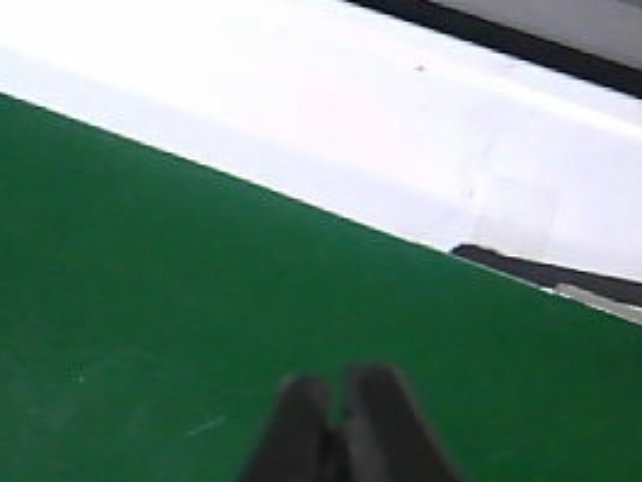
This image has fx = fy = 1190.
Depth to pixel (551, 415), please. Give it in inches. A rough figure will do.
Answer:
approximately 14 inches
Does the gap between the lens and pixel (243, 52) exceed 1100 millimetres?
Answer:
no
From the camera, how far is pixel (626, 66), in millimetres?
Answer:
approximately 535 millimetres
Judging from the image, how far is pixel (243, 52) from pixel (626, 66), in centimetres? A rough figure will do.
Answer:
approximately 17 centimetres
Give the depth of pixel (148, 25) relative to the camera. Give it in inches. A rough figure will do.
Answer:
approximately 21 inches
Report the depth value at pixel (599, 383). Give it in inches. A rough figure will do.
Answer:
approximately 15 inches
